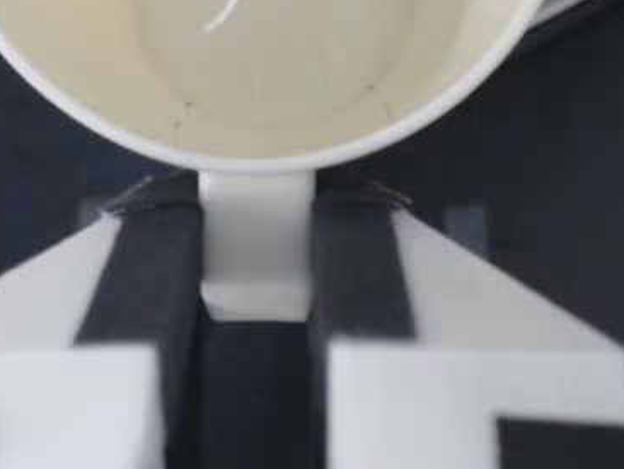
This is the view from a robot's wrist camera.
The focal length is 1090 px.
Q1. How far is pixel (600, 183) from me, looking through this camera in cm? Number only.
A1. 26.9

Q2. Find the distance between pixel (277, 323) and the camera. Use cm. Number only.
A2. 26.5

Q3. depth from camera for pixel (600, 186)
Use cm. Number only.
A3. 26.9

